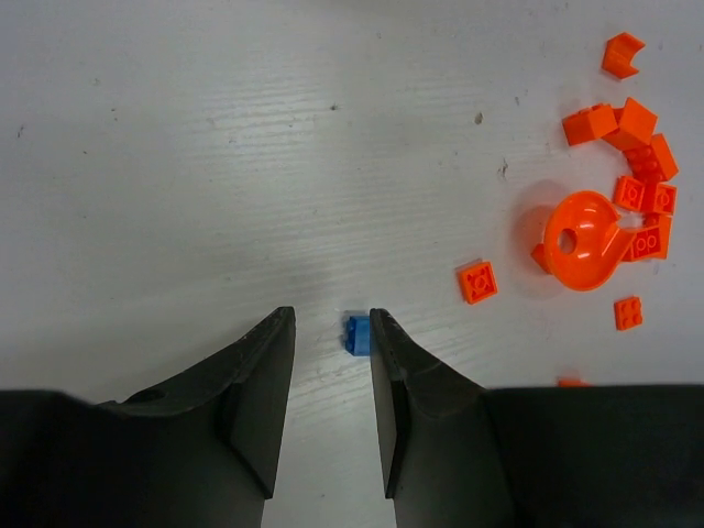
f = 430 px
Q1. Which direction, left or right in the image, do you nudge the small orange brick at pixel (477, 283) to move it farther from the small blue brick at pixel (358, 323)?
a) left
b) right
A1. b

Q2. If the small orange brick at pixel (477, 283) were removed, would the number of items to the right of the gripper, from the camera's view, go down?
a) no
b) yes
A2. b

